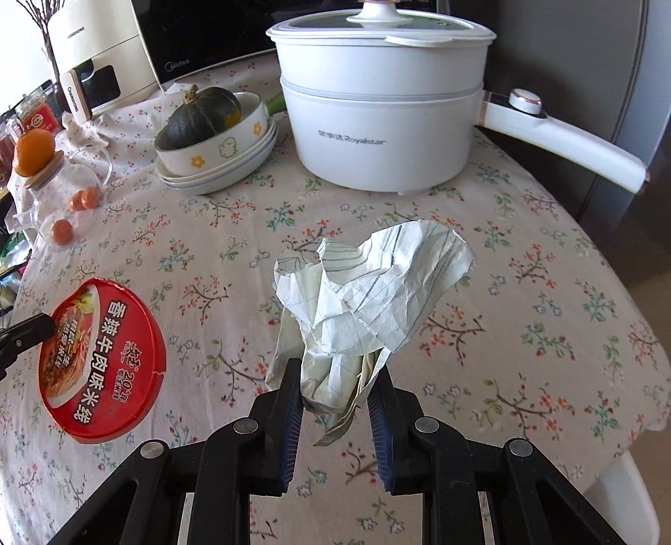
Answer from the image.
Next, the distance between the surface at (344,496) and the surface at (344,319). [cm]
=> Just about 14.2cm.
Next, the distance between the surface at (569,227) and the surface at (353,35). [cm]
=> Just about 30.0cm.
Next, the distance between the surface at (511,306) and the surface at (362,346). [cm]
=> Just about 19.0cm.
